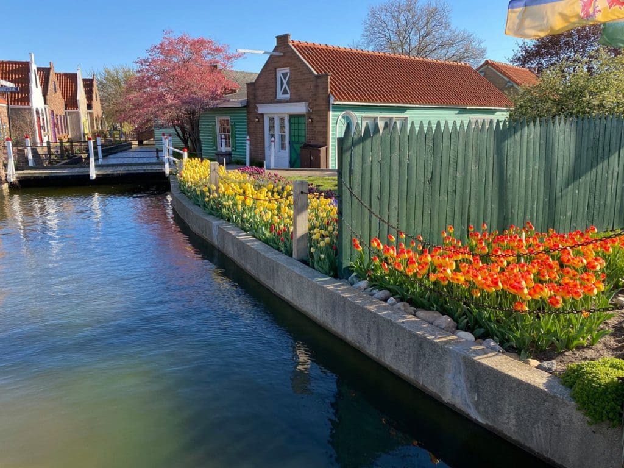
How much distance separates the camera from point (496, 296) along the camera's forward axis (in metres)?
4.53

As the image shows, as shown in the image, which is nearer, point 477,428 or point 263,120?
point 477,428

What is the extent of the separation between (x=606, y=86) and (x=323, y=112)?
984cm

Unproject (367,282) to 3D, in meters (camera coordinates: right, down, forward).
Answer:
(0.56, 0.50, 5.40)

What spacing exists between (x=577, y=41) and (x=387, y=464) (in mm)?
37207

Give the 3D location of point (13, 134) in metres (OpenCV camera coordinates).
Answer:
(-16.41, -5.44, 28.98)

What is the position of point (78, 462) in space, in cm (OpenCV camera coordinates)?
(-158, 155, 357)

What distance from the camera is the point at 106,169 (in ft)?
64.4

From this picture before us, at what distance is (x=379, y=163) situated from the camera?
563 cm

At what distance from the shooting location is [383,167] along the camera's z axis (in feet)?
18.5

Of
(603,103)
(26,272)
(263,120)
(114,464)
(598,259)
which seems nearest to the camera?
(114,464)

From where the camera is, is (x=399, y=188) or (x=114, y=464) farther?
(x=399, y=188)

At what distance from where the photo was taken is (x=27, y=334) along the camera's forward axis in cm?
565

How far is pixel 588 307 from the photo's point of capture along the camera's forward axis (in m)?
4.34

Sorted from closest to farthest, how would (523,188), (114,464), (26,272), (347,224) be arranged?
1. (114,464)
2. (347,224)
3. (523,188)
4. (26,272)

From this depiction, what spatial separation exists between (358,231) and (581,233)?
7.79 ft

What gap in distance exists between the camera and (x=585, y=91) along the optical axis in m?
12.2

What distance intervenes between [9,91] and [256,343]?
25511mm

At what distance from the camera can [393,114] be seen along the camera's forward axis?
70.1 ft

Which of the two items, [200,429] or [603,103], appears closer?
[200,429]

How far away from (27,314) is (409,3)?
46.2 meters

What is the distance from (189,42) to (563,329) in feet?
83.4

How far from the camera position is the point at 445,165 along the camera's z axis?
19.5ft
